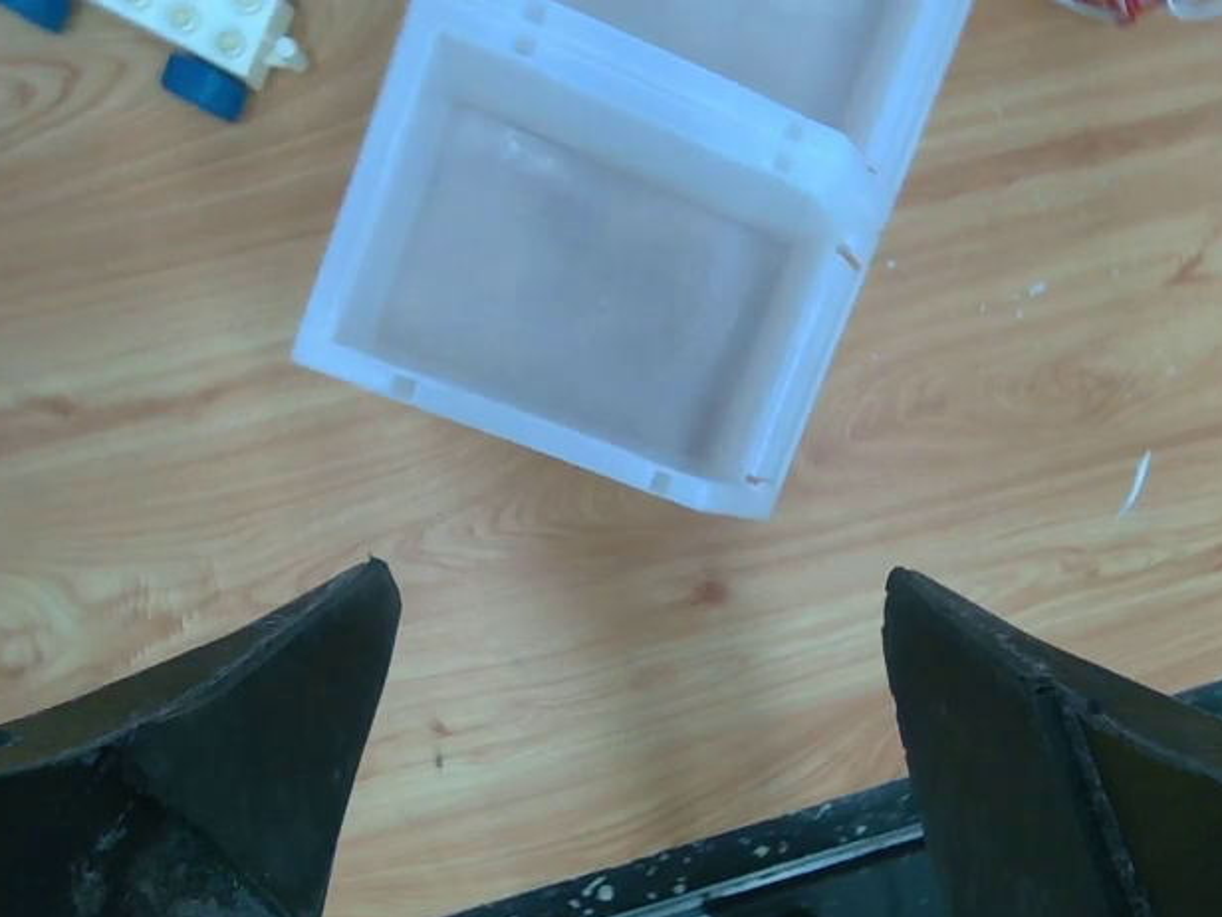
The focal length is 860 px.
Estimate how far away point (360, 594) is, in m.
0.13
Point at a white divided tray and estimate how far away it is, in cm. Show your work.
Location: (635, 157)
Edges: (383, 90), (866, 267)
Size in the image = sqrt((866 - 383)^2 + (267 - 90)^2) = 514 px
Real size ≈ 18.1 cm
Depth = focal length * real size / size in the image = 860 * 18.1 / 514 = 30.3 cm
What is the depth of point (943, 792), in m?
0.12
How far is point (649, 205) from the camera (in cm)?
34.5
